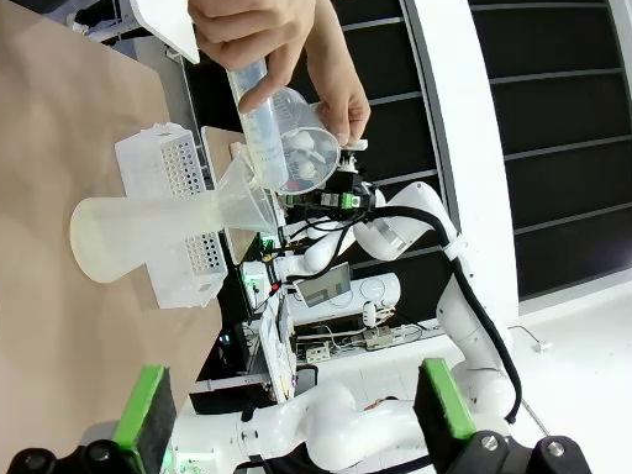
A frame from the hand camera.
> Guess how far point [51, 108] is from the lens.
0.4 metres
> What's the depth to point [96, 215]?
0.5 metres
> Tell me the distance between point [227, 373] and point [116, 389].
2.4 metres
